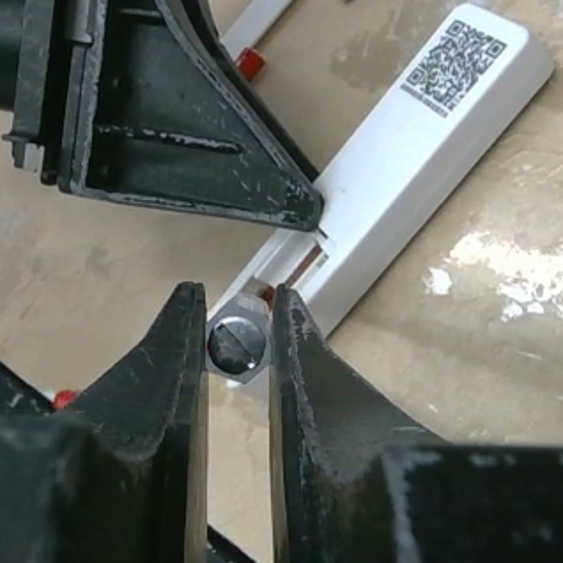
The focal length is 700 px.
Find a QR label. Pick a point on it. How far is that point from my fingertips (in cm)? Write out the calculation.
Where the fingertips would meet: at (241, 307), depth ~ 14.9 cm
QR label: at (464, 53), depth ~ 22.0 cm
Forward = object depth - fingertip depth = 22.0 - 14.9 = 7.1 cm
Right of the fingertips ~ 7.0 cm
Down from the fingertips ~ -7.1 cm
Total distance = sqrt(forward**2 + right**2 + down**2) = sqrt(7.1**2 + 7.0**2 + (-7.1)**2) = 12.2 cm
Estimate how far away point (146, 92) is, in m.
0.231
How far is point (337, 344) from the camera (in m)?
0.239
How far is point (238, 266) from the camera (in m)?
0.283
